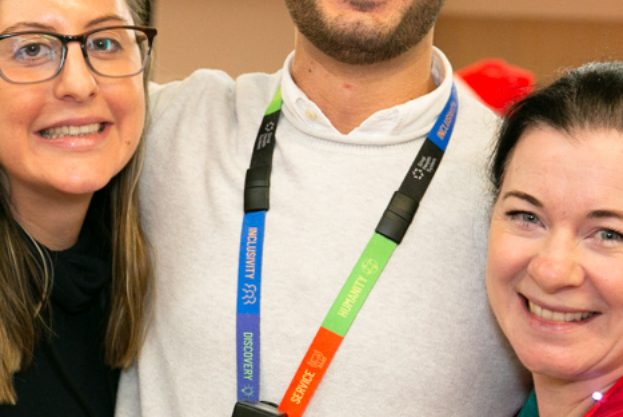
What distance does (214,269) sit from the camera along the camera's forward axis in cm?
172

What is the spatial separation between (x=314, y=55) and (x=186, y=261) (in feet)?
1.48

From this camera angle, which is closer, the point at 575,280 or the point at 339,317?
the point at 575,280

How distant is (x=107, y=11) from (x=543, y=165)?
77cm

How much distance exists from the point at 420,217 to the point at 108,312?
56cm

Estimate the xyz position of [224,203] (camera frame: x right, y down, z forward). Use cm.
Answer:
(-15, -1, 176)

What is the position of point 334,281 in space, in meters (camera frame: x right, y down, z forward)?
(0.04, 0.12, 1.66)

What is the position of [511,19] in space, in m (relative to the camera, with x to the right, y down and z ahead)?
(1.78, -1.67, 8.81)

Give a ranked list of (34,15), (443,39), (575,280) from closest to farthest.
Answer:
1. (575,280)
2. (34,15)
3. (443,39)

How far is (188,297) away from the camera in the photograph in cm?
172

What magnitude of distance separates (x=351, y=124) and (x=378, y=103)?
0.06 meters

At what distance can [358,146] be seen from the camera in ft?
5.87

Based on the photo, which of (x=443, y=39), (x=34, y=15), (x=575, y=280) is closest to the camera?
(x=575, y=280)

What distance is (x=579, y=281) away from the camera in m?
1.32

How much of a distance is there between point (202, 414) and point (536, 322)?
59 cm

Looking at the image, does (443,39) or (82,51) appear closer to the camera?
(82,51)

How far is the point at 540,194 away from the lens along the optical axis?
1358mm

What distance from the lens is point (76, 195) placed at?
174 centimetres

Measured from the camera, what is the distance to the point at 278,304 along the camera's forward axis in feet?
5.44

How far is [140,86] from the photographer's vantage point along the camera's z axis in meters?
1.74

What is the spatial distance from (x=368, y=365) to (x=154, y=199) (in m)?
0.53

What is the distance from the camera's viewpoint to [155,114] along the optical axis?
6.41 ft
